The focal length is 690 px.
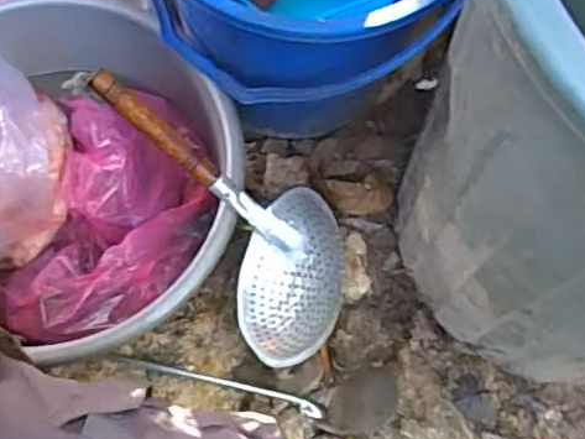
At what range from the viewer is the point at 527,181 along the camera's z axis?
50.1cm

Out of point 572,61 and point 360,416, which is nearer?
point 572,61

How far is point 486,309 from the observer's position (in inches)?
27.37

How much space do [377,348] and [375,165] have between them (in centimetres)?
24.6

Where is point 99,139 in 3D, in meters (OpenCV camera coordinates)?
(-0.222, -0.093, 0.776)

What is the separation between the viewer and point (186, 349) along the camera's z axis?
83.5cm

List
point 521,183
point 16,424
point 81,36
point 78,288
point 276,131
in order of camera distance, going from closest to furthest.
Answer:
point 16,424, point 521,183, point 78,288, point 81,36, point 276,131

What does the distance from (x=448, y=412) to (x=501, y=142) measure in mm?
433

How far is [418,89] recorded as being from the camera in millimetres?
980

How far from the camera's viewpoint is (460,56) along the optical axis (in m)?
0.585

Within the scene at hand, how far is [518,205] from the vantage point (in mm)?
530

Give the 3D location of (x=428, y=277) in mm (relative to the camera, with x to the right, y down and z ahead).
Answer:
(155, 67, 804)

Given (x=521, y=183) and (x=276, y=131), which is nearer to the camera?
(x=521, y=183)

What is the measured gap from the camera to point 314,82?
0.721m

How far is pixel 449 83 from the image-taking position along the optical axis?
0.609m

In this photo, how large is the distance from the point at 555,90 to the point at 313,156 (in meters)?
0.575

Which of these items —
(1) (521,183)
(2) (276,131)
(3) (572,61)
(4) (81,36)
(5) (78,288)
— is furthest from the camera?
(2) (276,131)

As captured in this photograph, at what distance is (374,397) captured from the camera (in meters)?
0.812

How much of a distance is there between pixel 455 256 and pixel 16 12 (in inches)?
22.40

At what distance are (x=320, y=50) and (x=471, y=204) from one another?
0.224m

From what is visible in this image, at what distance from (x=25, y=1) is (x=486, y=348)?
663 millimetres

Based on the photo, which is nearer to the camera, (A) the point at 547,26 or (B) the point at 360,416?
(A) the point at 547,26

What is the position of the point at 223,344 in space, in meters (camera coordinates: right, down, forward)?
(-0.085, 0.154, 0.842)
